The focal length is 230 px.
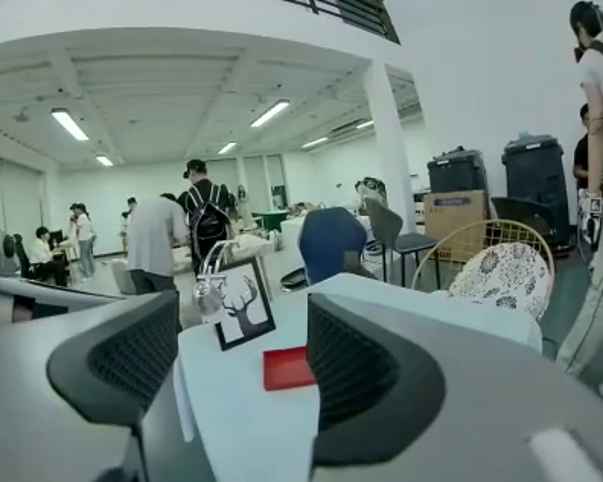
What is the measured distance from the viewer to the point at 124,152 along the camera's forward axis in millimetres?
3939

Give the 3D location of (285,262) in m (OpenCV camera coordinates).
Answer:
(-0.259, 0.358, 3.920)

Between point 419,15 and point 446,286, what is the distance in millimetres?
3312

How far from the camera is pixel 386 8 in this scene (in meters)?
2.405

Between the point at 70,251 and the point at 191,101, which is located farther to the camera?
the point at 70,251

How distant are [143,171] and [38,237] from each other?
2.792 metres

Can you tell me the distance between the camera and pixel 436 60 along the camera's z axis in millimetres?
2314

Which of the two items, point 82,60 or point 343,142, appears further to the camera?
point 343,142

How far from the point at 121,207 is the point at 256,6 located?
5090 mm

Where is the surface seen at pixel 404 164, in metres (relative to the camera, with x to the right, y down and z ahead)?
(1.214, -0.819, 2.555)

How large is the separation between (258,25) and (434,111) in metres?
2.467

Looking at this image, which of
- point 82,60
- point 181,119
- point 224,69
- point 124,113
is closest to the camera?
point 82,60

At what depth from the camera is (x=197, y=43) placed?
1270 mm

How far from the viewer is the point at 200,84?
2293mm

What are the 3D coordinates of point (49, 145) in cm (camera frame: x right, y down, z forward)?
(-472.9, -157.1, 244.8)

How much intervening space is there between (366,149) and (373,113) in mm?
2815

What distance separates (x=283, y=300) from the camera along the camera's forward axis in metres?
0.751

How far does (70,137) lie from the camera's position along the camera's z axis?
8.242 ft

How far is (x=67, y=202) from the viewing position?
360.3 centimetres

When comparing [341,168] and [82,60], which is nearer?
[82,60]

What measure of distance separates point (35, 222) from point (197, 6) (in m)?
5.789

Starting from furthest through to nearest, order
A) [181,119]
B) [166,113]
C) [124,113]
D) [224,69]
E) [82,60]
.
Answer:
[181,119] > [166,113] > [124,113] > [224,69] > [82,60]

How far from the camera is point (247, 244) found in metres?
2.400
